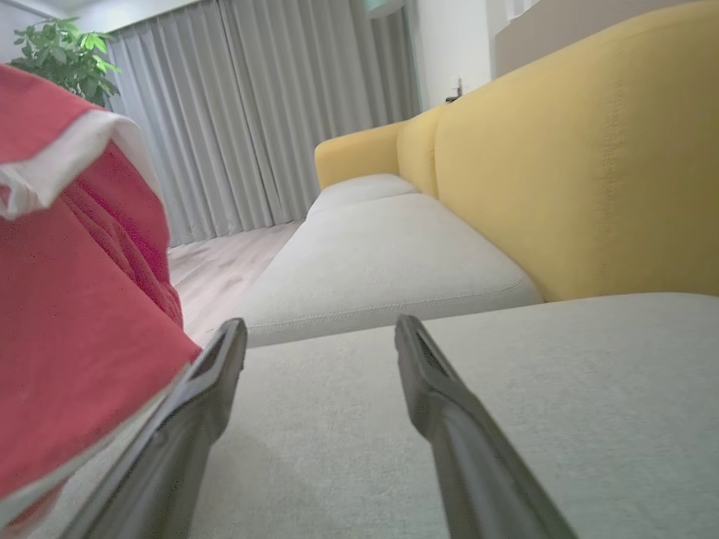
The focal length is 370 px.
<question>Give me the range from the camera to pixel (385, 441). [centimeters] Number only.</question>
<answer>26.4</answer>
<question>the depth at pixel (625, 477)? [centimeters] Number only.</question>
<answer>21.9</answer>
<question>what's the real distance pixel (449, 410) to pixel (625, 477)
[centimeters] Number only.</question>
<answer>21.4</answer>
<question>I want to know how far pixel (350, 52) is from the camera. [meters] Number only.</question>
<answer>3.332</answer>
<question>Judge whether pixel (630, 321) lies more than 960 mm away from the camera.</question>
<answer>nope</answer>
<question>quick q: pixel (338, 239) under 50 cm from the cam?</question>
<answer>nope</answer>
